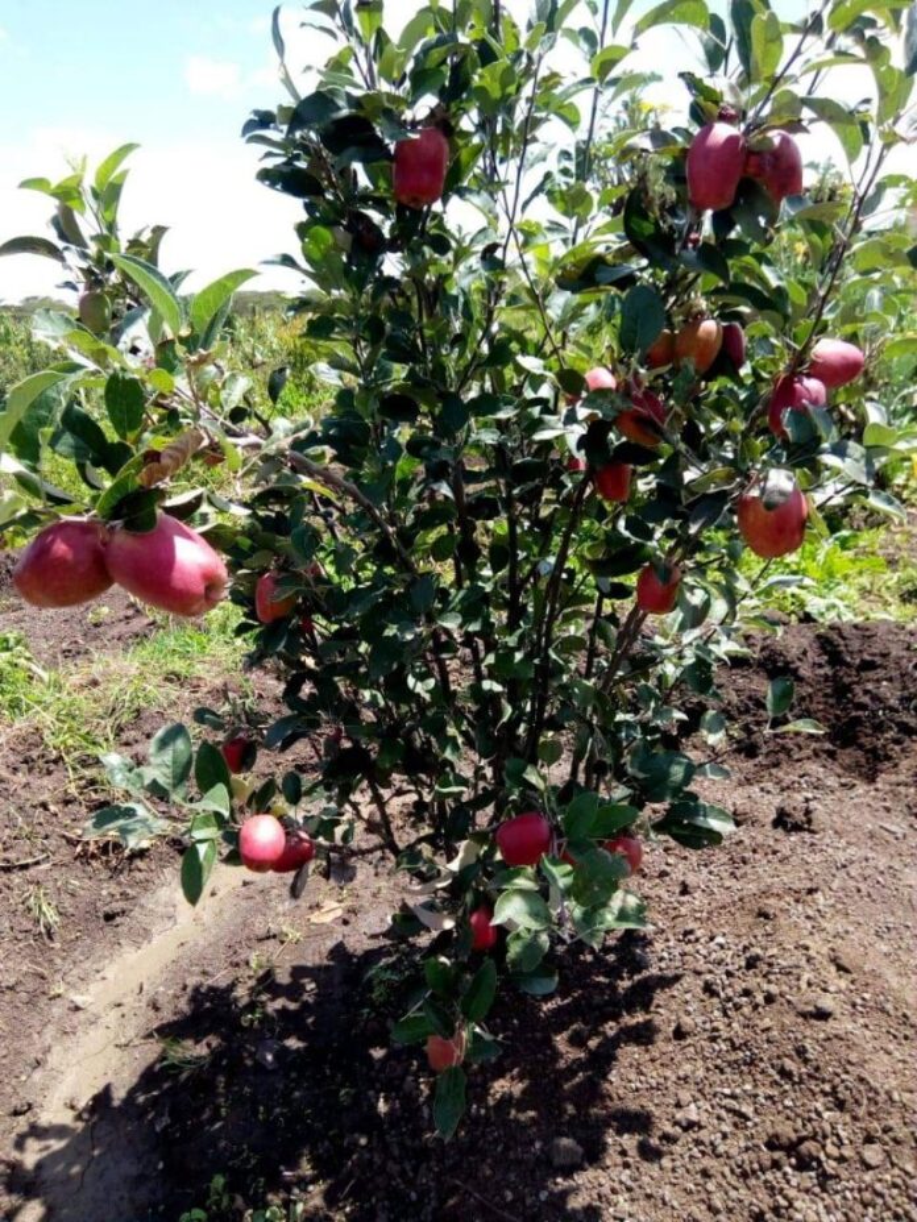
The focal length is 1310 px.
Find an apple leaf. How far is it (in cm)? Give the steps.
Position in the image: (153, 289)
Opposite edges: (123, 254), (182, 323)
Size in the image = sqrt((182 - 123)^2 + (323 - 254)^2) = 91 px
Physical size ≈ 6.2 cm
Distance = focal length * physical size / size in the image = 1310 * 6.2 / 91 = 89.3 cm
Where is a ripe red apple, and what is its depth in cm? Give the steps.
Position in the image: (167, 566)
Opposite edges: (108, 543), (224, 590)
Size in the image = sqrt((224 - 108)^2 + (590 - 543)^2) = 125 px
Physical size ≈ 8.4 cm
Distance = focal length * physical size / size in the image = 1310 * 8.4 / 125 = 88.0 cm
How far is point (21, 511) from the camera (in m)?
0.88
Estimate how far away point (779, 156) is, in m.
0.99
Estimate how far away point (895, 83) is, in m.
0.97
